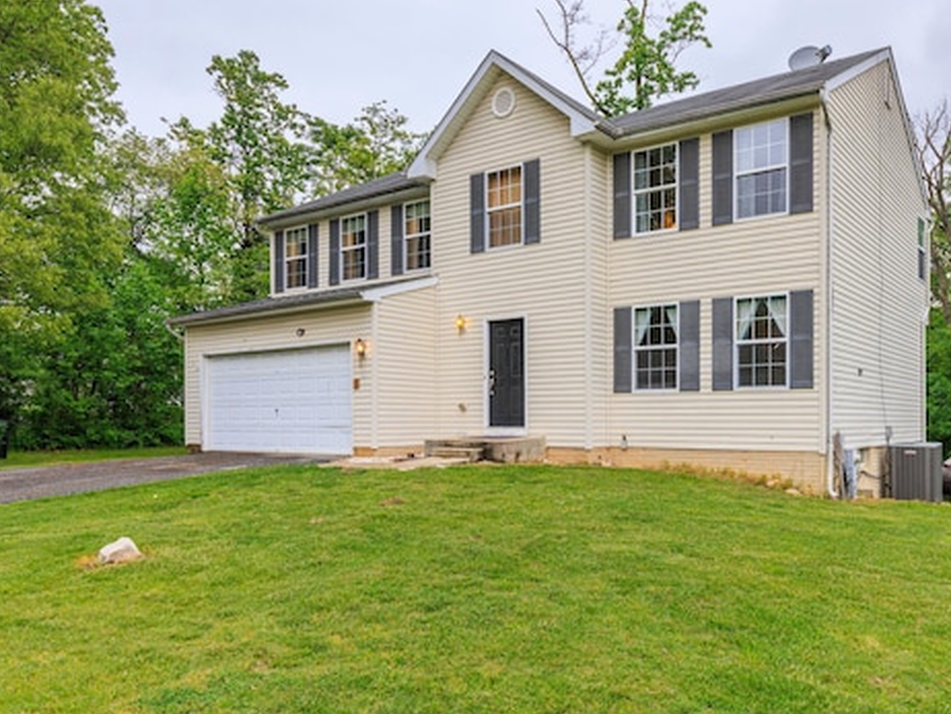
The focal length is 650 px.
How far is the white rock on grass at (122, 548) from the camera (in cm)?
544.3
